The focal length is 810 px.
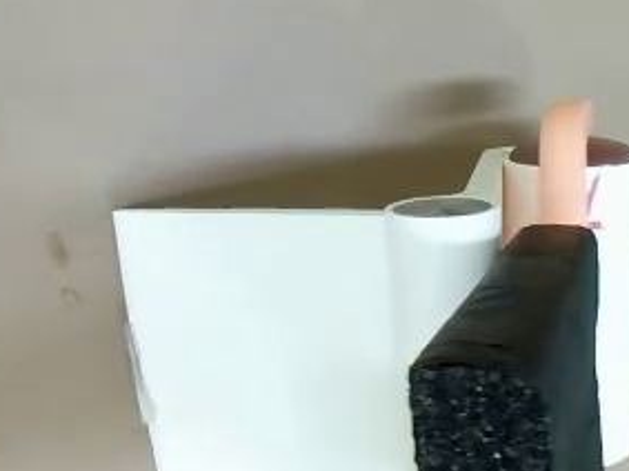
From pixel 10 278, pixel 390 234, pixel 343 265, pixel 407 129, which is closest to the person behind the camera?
pixel 390 234

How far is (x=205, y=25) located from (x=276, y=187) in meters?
0.054

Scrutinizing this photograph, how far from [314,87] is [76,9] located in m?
0.076

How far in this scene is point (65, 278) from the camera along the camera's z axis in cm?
22.6

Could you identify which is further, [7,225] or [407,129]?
[407,129]

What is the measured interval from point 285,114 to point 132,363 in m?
0.087

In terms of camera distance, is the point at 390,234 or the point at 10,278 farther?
the point at 10,278

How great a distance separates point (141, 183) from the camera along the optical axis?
23.1 cm

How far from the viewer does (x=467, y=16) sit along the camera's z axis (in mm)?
260

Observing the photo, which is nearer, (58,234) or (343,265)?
(343,265)

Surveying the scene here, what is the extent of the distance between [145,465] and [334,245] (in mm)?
102

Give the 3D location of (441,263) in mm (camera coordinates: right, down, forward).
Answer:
(27, 6, 170)

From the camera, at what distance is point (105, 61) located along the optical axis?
220 mm

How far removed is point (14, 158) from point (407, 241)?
0.377ft

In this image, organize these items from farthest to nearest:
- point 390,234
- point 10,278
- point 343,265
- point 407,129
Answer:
point 407,129 > point 10,278 > point 343,265 > point 390,234

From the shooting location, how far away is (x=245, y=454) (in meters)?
0.226

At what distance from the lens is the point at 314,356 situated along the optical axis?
207 millimetres

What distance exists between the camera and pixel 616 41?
0.285m

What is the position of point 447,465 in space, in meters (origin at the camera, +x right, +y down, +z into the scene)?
(0.019, 0.034, 0.115)

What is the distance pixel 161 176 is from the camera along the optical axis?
23.2 cm

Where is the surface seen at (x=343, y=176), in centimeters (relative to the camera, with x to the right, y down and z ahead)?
(0.9, -1.9, 25.4)

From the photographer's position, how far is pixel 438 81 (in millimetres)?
261

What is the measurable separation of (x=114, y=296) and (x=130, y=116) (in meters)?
0.052
